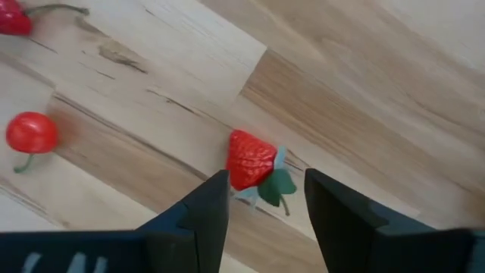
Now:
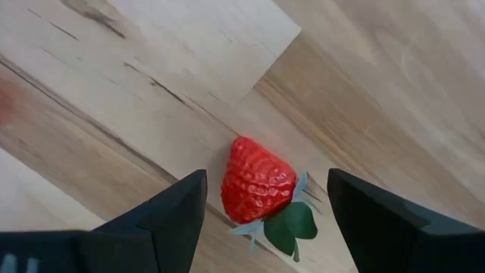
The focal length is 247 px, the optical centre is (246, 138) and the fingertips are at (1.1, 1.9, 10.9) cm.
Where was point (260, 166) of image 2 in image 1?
[249, 147]
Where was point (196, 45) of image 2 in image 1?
[195, 70]
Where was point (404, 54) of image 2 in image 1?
[346, 53]
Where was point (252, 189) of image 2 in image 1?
[244, 163]
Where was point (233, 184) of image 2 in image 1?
[232, 162]
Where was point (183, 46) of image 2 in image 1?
[186, 73]
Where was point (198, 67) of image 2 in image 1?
[199, 85]
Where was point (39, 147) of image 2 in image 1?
[97, 159]
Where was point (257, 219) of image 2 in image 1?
[251, 184]
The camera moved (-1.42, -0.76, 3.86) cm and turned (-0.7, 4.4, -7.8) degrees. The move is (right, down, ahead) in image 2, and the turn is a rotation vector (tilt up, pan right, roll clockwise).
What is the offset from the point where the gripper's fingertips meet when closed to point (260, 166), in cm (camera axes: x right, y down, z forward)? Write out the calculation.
Same point in image 1: (249, 147)
Lens distortion: small
Without the rotation = (249, 147) rotated by (0.7, -4.4, 7.8) degrees = (229, 143)
Parallax in x = 229 − 260 = -31 px
Pixels from centre = 229 − 246 = -17 px
Depth = (focal length × move right − pixels from centre × move ahead) / parallax = (247 × (-1.42) − (-17) × 3.86) / (-31) = (-350.74 − (-65.62)) / (-31) = -285.12 / (-31) = 9.2 cm
Right of the camera = (x − centre x) × depth / focal length = (260 − 246) × 9.2 / 247 = 0.5 cm
Down from the camera = (y − centre y) × depth / focal length = (166 − 138) × 9.2 / 247 = 1.0 cm
Offset = (right, down, depth) − fingertips = (0.5, 1.0, 9.2) − (1.1, 1.9, 10.9) = (-0.6, -0.9, -1.7) cm
Would closing now pinch that exact spot? maybe
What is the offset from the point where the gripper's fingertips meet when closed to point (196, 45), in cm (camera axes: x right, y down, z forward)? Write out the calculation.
Same point in image 1: (195, 70)
Lens distortion: small
Without the rotation = (195, 70) rotated by (0.7, -4.4, 7.8) degrees = (185, 58)
Parallax in y = 58 − 45 = 13 px
Pixels from centre = 58 − 138 = -80 px
Depth = (focal length × move down − pixels from centre × move ahead) / parallax = (247 × (-0.76) − (-80) × 3.86) / 13 = (-187.72 − (-308.8)) / 13 = 121.08 / 13 = 9.3 cm
Right of the camera = (x − centre x) × depth / focal length = (196 − 246) × 9.3 / 247 = -1.9 cm
Down from the camera = (y − centre y) × depth / focal length = (45 − 138) × 9.3 / 247 = -3.5 cm
Offset = (right, down, depth) − fingertips = (-1.9, -3.5, 9.3) − (1.1, 1.9, 10.9) = (-3.0, -5.4, -1.6) cm
Would closing now pinch that exact spot? no
